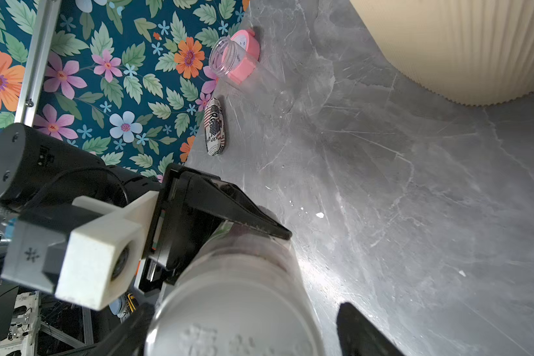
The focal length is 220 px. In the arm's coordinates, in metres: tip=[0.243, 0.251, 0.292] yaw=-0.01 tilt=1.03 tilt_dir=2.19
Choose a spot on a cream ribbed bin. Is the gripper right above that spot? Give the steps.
Cream ribbed bin: at (464, 46)
Going straight down, the gripper lands at: (240, 314)
Gap right in the picture ≈ 0.106 m
Gap up in the picture ≈ 0.173 m
Picture right, in the arm's axes = (cos(yaw), sin(yaw)) = (cos(-0.01), sin(-0.01)) = (1.000, -0.010)
Picture up, in the arm's axes = (-sin(yaw), cos(yaw)) = (0.010, 1.000)
Move = gap right × picture right + gap up × picture up = 0.106 × (1.000, -0.010) + 0.173 × (0.010, 1.000) = (0.108, 0.172) m
Target = tip + move = (0.243, 0.251) + (0.108, 0.172) = (0.351, 0.423) m
Distance to move = √(0.108² + 0.172²) = 0.203 m
Lined up (within 0.02 m)? 0.203 ≥ 0.02, so no
